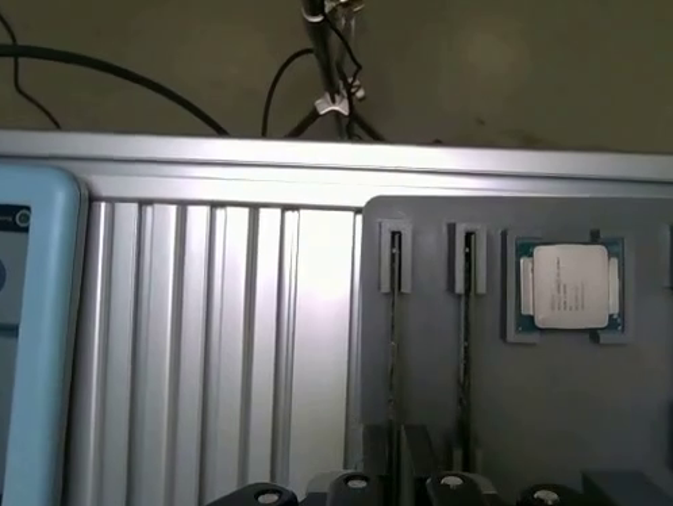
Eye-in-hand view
### Locate a grey holder with one point. Don't guess: give "can't see it" if it isn't shown.
(460, 248)

### Need depth of the point at (452, 455) from the camera. Answer in a sentence.
That's 10.9 in.

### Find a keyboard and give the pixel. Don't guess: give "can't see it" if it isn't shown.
can't see it

### What's the camera depth reading for the point at (431, 278)? Tell me briefly.
Around 11.1 in.

### Can you tell how far the CPU chip is from the camera? Tell me briefly. Don't guess: give "can't see it" if it isn't shown.
Depth: 10.4 in.

### What's the depth to the ribbed metal table near (218, 345)? Answer in a sentence. Don't guess: give "can't see it" if it isn't shown.
I'd estimate 11.5 in.

